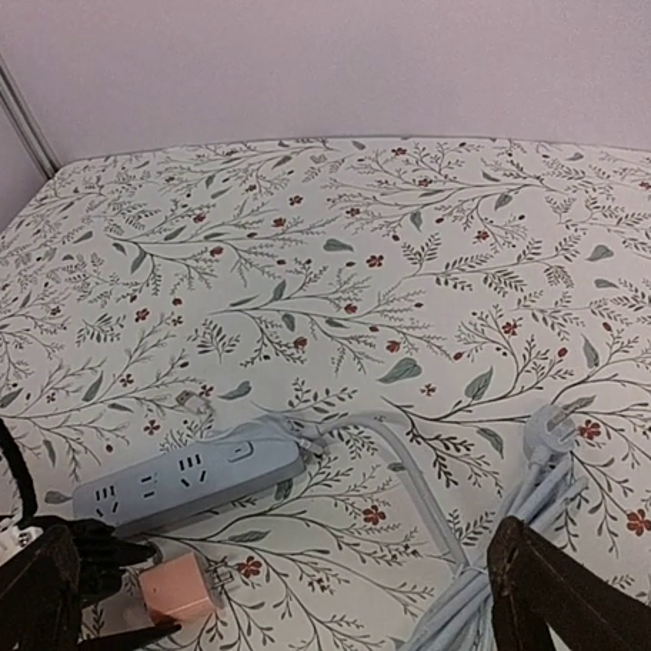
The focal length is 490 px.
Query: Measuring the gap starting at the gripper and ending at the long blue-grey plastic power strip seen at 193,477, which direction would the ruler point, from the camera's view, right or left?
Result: Left
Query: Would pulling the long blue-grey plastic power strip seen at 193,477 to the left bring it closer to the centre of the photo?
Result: No
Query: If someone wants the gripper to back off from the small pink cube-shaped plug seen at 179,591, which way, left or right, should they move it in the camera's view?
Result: Right
